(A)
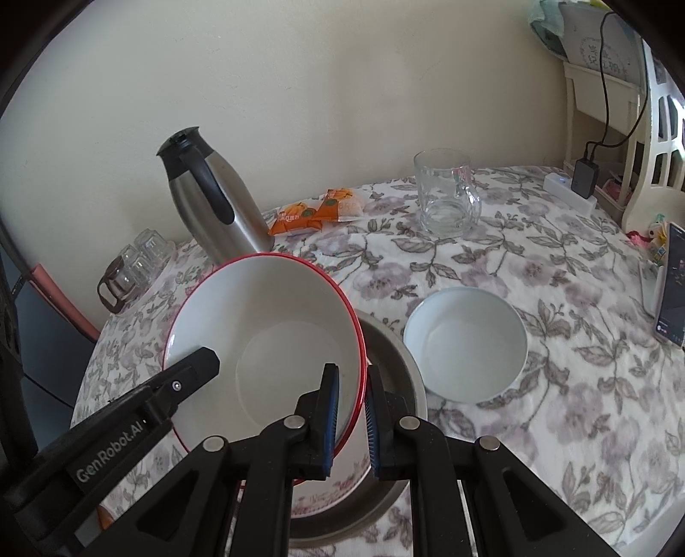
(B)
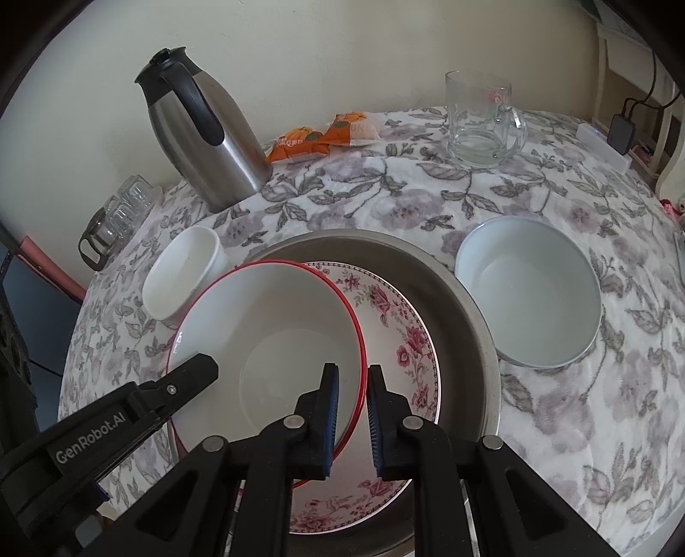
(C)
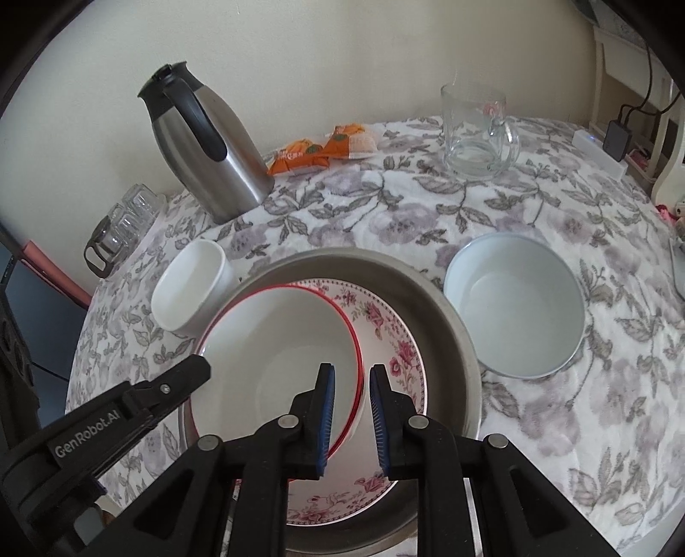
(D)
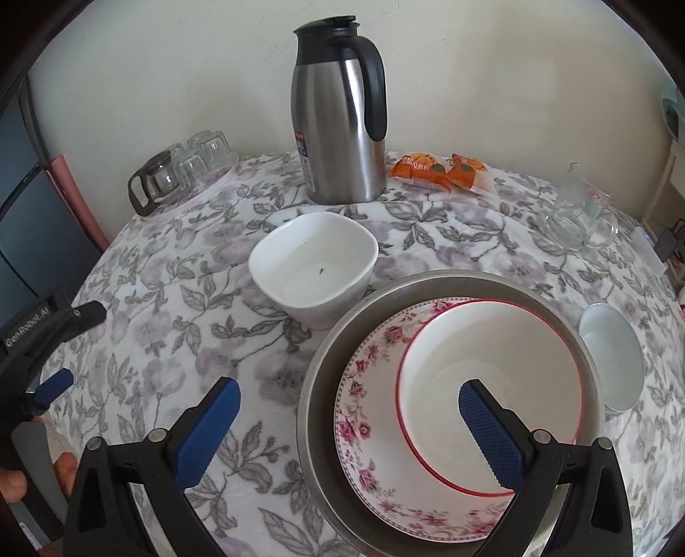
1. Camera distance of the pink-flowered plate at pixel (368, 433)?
Around 16.5 centimetres
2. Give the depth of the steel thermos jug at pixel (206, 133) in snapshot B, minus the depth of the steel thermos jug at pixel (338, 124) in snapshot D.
-5.4 centimetres
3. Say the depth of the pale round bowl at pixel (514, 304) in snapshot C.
Around 18.2 centimetres
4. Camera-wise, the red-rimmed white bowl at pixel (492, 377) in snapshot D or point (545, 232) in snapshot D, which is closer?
The red-rimmed white bowl at pixel (492, 377) in snapshot D
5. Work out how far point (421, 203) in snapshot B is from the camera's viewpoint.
Around 25.8 centimetres
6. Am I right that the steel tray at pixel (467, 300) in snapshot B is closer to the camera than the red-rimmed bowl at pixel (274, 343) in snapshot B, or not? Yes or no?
Yes
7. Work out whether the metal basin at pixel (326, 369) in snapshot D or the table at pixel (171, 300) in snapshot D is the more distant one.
The table
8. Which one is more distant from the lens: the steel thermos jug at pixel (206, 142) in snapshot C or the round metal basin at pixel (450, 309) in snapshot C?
The steel thermos jug
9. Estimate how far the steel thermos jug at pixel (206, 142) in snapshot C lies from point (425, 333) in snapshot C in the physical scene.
Around 29.7 centimetres
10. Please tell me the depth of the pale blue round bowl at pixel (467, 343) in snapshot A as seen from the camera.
Around 23.6 centimetres
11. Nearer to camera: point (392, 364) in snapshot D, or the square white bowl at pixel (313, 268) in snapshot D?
Point (392, 364) in snapshot D
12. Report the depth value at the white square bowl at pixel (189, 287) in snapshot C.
Around 29.6 centimetres
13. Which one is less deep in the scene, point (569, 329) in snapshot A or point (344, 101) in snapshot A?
Point (569, 329) in snapshot A
